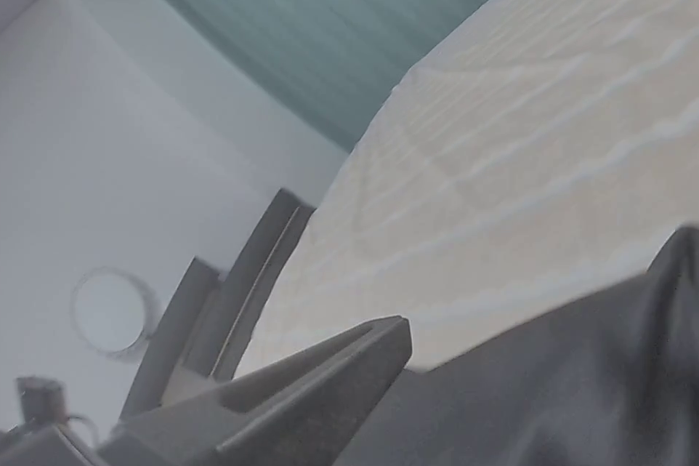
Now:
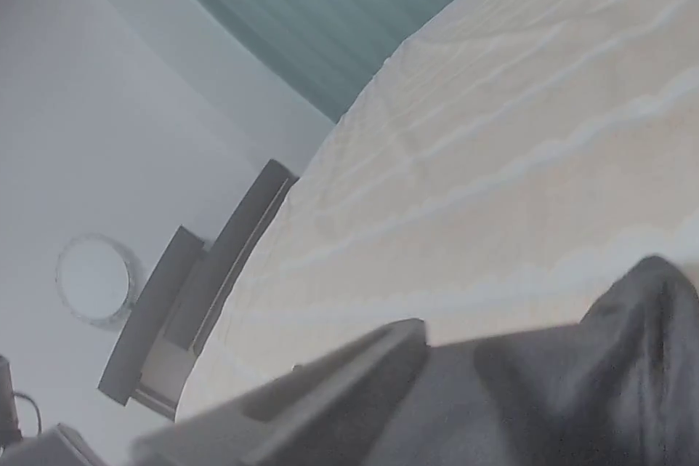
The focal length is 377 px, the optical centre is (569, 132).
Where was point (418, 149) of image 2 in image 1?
[455, 173]
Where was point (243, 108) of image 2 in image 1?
[249, 141]
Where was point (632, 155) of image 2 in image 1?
[661, 167]
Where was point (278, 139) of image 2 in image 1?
[288, 169]
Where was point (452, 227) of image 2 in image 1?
[508, 237]
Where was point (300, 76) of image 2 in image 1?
[305, 107]
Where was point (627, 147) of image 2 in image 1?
[657, 161]
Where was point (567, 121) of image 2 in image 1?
[602, 143]
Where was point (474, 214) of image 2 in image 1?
[528, 225]
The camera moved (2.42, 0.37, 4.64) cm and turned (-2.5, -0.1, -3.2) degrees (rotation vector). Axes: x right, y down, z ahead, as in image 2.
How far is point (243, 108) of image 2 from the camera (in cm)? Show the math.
Match in image 1: (249, 141)
Lens distortion: too large to triangulate
Depth by eye ≈ 182.3 cm
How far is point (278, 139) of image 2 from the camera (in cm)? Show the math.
Match in image 1: (288, 169)
Lens distortion: too large to triangulate
Depth by eye ≈ 196.8 cm
